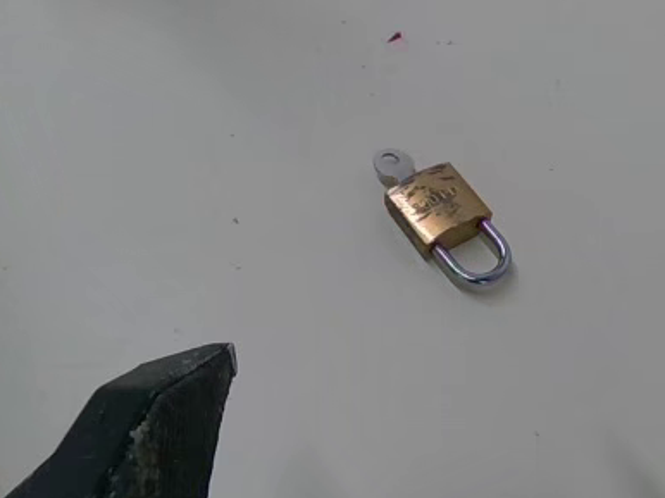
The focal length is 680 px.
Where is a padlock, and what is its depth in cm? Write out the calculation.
Position in the image: (433, 204)
Endpoints: (411, 240), (471, 189)
Size in the image = √((471 - 411)² + (240 - 189)²) = 79 px
Physical size ≈ 2.4 cm
Distance from the camera = focal length · physical size / size in the image = 680 · 2.4 / 79 = 20.7 cm
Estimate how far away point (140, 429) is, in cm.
7.0
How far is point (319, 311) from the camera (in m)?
0.192
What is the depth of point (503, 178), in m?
0.219
